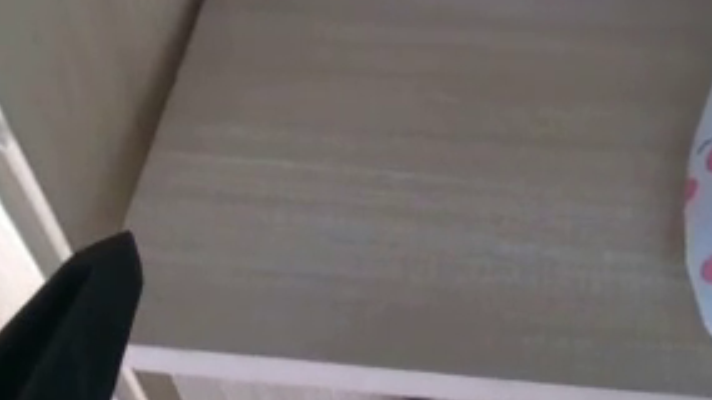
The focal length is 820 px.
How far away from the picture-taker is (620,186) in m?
0.495

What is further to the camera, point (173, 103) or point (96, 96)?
point (173, 103)

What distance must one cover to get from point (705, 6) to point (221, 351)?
42.5cm

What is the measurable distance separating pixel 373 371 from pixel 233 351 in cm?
7.3

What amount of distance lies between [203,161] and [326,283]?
11.8 cm

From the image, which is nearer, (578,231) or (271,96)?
(578,231)

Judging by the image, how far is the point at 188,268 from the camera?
45.9cm

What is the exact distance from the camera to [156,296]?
0.448 m

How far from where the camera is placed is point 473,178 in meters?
0.500

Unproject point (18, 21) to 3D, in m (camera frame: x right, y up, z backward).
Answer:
(-0.157, 0.082, -0.402)

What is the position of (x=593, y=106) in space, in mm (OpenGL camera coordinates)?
(153, 59, -540)

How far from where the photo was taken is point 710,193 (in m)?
0.447

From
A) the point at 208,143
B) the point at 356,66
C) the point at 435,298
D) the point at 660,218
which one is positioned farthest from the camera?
the point at 356,66

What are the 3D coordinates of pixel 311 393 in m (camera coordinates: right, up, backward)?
(-0.026, -0.113, -0.475)

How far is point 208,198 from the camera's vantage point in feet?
1.612

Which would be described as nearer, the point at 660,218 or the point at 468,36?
the point at 660,218

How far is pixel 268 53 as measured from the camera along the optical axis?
573mm

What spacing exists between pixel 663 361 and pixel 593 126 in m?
0.169

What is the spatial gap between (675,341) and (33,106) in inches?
13.68

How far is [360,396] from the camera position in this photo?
468mm

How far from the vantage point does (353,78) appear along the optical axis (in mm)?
557

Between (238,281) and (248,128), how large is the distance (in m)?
0.115

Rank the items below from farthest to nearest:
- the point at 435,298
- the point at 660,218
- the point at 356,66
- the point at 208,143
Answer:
the point at 356,66 → the point at 208,143 → the point at 660,218 → the point at 435,298
